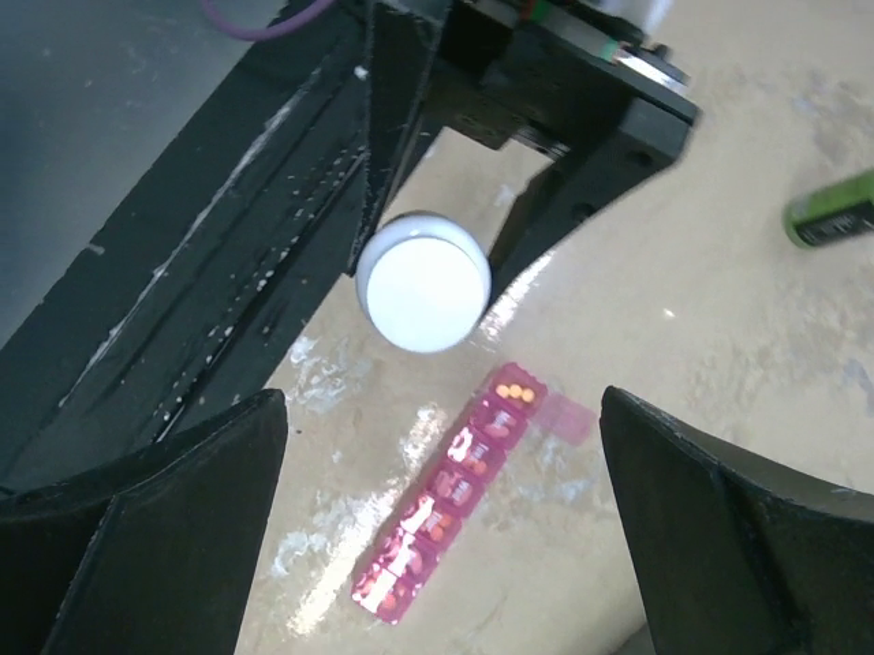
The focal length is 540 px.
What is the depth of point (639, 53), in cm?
15.8
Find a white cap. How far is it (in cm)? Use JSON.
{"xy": [425, 283], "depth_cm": 17.4}
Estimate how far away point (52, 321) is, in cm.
35.4
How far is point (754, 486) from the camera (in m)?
0.079
